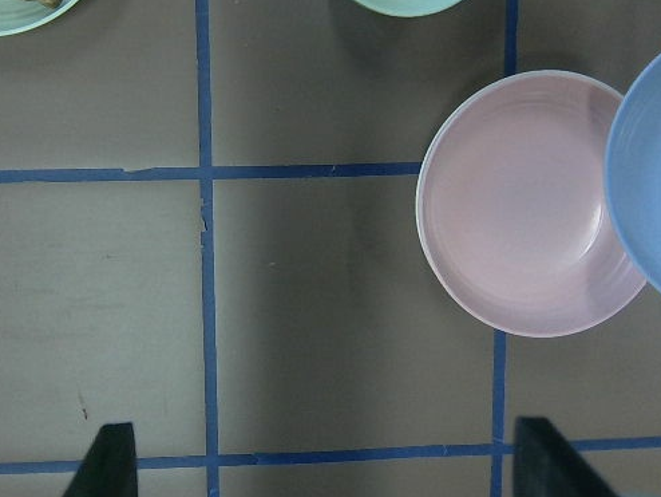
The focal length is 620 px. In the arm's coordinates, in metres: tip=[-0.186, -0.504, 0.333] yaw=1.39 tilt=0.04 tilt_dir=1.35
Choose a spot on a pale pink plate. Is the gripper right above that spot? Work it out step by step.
Pale pink plate: at (519, 243)
Where the gripper would land: (271, 237)
Gap right in the image ≈ 0.200 m
Gap up in the image ≈ -0.006 m
Image right, in the arm's axes = (cos(yaw), sin(yaw)) = (cos(1.39), sin(1.39)) = (0.180, 0.984)
Image up, in the arm's axes = (-sin(yaw), cos(yaw)) = (-0.984, 0.180)
Move = gap right · image right + gap up · image up = 0.200 · (0.180, 0.984) + (-0.006) · (-0.984, 0.180) = (0.042, 0.196) m
New position = tip + move = (-0.186, -0.504) + (0.042, 0.196) = (-0.144, -0.308) m
Distance to move = √(0.042² + 0.196²) = 0.200 m
Lined up (within 0.02 m)? 0.200 ≥ 0.02, so no
